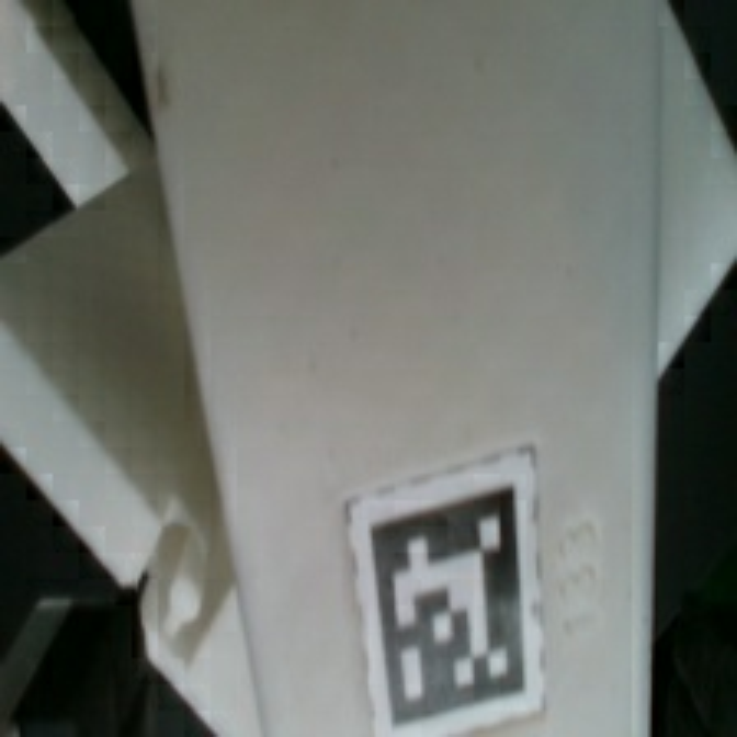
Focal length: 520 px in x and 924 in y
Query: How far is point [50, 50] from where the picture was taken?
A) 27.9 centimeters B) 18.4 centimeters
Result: B)
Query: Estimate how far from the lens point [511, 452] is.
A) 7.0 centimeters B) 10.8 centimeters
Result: A)
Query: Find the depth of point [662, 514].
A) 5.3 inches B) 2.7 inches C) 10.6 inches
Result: C)
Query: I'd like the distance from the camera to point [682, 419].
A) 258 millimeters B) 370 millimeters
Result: A)
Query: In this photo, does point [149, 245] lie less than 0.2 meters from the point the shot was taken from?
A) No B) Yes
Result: B)
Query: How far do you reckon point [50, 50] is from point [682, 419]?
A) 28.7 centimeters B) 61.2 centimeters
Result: A)
